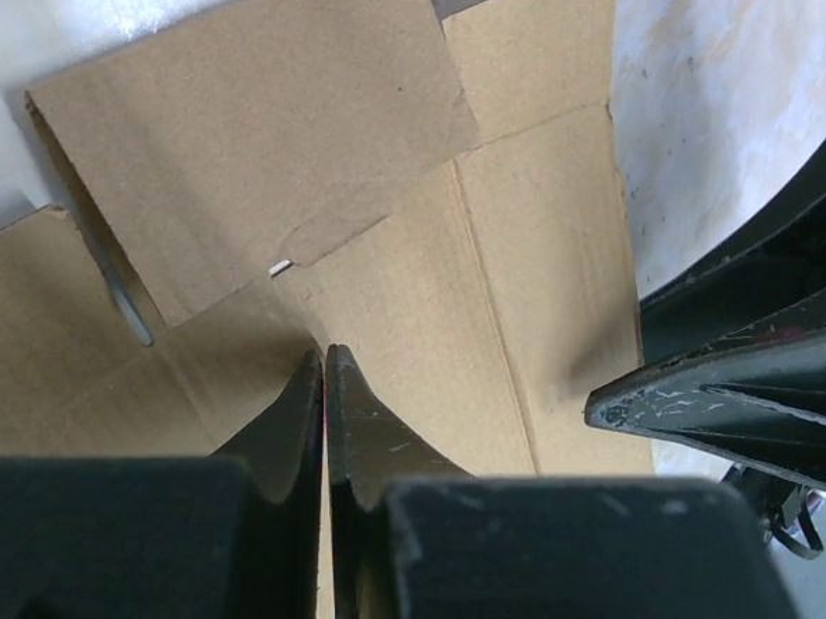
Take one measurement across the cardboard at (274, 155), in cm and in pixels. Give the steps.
Physical span ≈ 5.7 cm
Opposite edges: (212, 11), (318, 257)
Span in the image = √((318 - 212)² + (257 - 11)²) = 268 px
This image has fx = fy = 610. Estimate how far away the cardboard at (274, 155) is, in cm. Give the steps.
Distance = focal length × physical span / span in the image = 610 × 5.7 / 268 = 13.0 cm
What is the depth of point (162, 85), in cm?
11.3
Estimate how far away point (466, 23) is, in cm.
14.8
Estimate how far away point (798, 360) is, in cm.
16.2
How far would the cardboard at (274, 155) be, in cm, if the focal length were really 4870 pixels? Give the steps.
Distance = focal length × physical span / span in the image = 4870 × 5.7 / 268 = 103.6 cm
